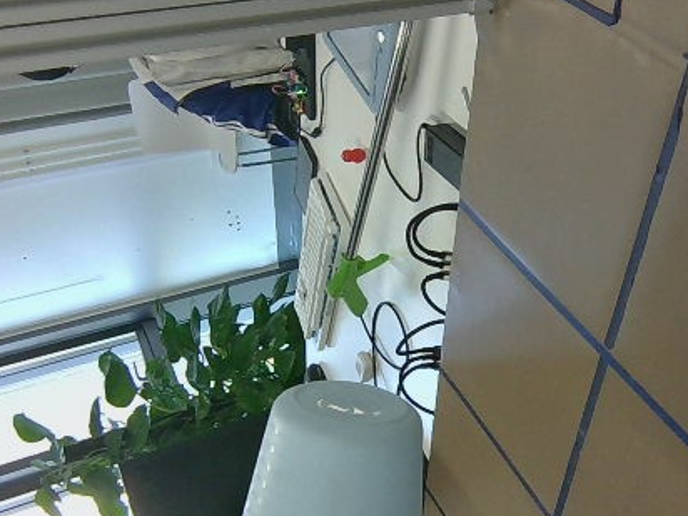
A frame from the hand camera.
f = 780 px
What's the depth to the point at (348, 207)?
(a) 4577 mm
(b) 2444 mm
(c) 8570 mm
(d) 1305 mm
=> d
If I'm looking through this camera, how far away is the point at (151, 15)?
(a) 263 mm
(b) 525 mm
(c) 1047 mm
=> b
Check if the point at (673, 491) is closer to camera than the point at (186, 79).
(a) Yes
(b) No
=> a
the depth at the point at (481, 361)?
(a) 823 mm
(b) 440 mm
=> a
